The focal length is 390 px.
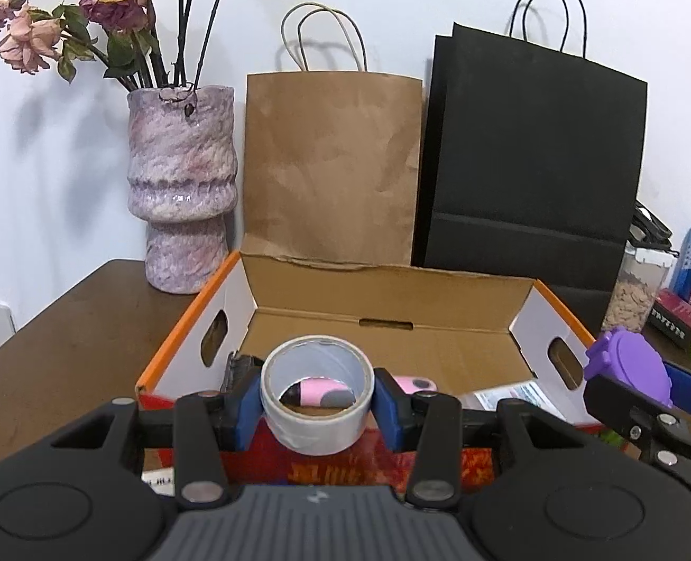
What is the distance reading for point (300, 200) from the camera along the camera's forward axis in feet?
1.455

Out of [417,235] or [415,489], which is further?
[417,235]

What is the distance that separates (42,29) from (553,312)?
585 millimetres

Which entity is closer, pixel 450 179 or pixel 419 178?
pixel 450 179

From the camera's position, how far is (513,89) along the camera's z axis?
34.7 cm

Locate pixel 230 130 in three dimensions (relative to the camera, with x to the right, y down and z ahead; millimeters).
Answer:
(-128, -171, 411)

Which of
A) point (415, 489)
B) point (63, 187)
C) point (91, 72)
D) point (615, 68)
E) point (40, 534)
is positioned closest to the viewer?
point (40, 534)

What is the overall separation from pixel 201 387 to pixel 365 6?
1.516ft

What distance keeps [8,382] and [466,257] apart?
1.574 ft

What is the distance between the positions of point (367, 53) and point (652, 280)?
19.02 inches

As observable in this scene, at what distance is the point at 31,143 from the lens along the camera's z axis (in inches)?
18.91

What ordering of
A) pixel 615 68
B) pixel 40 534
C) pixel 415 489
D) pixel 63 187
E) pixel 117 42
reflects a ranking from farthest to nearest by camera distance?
pixel 63 187
pixel 615 68
pixel 117 42
pixel 415 489
pixel 40 534

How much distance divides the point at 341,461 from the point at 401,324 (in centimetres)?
24.3

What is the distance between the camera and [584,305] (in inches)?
16.63

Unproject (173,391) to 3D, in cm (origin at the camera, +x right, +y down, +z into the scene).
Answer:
(-10.8, 7.1, 22.6)

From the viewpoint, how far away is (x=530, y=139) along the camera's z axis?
1.192 ft

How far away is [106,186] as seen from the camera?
51.2 cm

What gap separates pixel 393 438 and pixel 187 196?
0.363 m

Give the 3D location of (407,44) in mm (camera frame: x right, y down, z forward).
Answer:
(81, -293, 423)

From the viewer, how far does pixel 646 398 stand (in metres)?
0.116

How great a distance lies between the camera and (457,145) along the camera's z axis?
0.371m

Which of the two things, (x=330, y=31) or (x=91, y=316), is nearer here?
(x=91, y=316)

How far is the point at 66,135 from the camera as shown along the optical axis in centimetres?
47.8
